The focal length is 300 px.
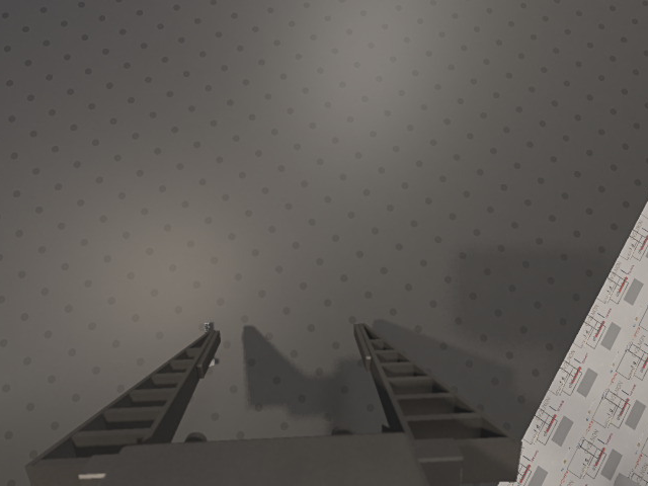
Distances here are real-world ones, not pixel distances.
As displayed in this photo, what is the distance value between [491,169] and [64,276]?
0.886ft

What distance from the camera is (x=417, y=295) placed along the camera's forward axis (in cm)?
18.2

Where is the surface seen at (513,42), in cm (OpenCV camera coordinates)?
(12.8, -13.7, 21.2)

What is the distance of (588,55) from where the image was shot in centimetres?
21.6

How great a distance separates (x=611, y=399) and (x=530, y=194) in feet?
4.246

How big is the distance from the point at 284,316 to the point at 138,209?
4.34 inches

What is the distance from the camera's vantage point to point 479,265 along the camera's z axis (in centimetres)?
18.8

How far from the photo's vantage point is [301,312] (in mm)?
174

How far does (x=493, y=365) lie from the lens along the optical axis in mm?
181

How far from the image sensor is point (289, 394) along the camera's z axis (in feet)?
0.547

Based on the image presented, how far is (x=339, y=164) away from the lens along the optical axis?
18.8cm

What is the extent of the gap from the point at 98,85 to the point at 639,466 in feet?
5.400

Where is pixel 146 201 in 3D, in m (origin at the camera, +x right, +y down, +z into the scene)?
(-0.110, -0.025, 0.173)

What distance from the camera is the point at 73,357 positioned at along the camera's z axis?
0.157 meters

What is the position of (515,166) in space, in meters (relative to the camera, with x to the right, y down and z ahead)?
(0.121, -0.049, 0.199)

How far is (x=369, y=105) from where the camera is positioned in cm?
19.6

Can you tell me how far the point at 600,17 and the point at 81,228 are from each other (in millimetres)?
373
